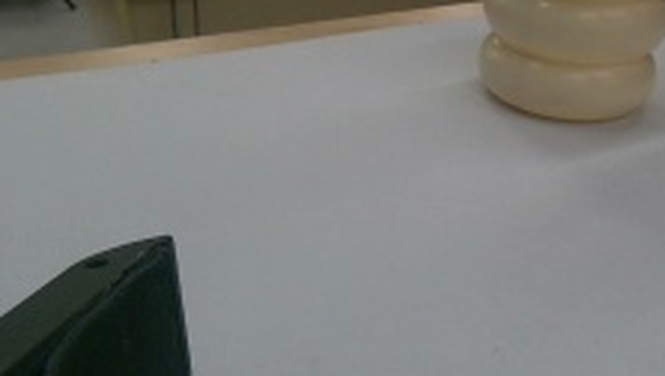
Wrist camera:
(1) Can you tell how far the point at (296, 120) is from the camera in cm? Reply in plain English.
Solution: It's roughly 35.3 cm from the lens.
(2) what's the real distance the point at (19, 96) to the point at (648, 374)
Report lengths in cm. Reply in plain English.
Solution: Roughly 34.2 cm in a straight line.
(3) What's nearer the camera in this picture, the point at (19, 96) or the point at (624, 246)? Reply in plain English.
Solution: The point at (624, 246) is closest.
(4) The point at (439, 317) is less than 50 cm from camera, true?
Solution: yep
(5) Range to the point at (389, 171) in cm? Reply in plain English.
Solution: Around 30.2 cm.
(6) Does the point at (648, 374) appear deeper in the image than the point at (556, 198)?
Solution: nope
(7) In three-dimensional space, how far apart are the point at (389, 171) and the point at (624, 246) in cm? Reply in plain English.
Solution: About 11.1 cm apart.
